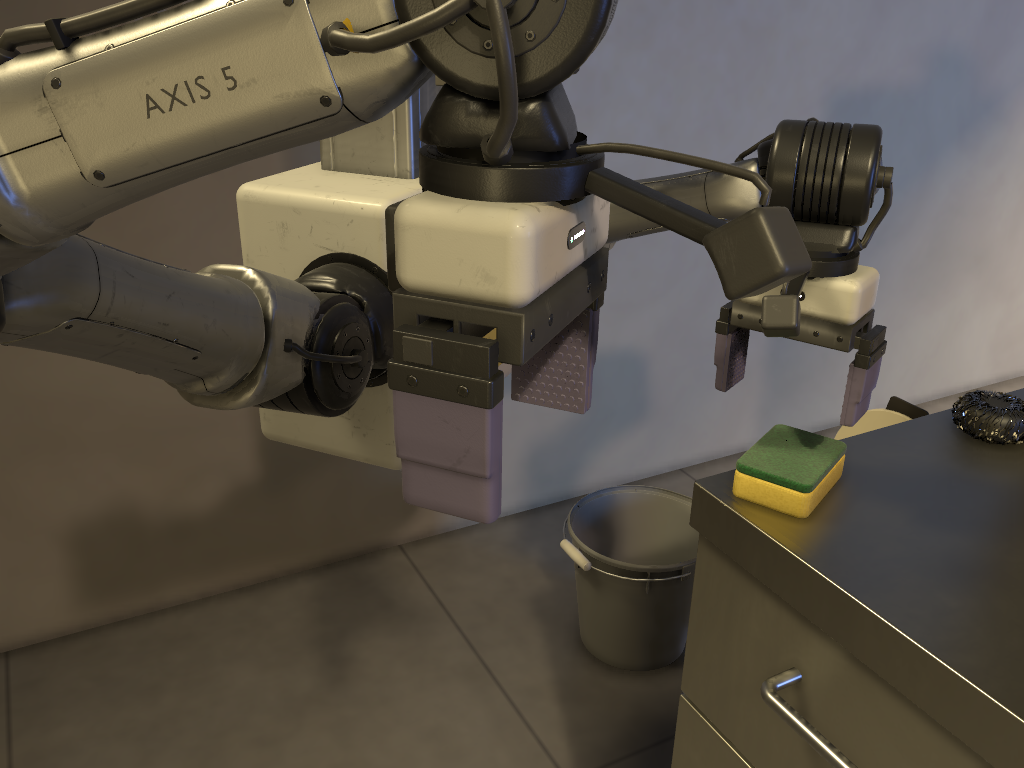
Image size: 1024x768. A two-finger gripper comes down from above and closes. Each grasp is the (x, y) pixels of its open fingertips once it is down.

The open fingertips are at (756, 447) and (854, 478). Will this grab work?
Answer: Yes

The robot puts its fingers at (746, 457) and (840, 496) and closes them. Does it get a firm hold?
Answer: Yes

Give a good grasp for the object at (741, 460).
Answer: [[733, 467], [835, 503]]

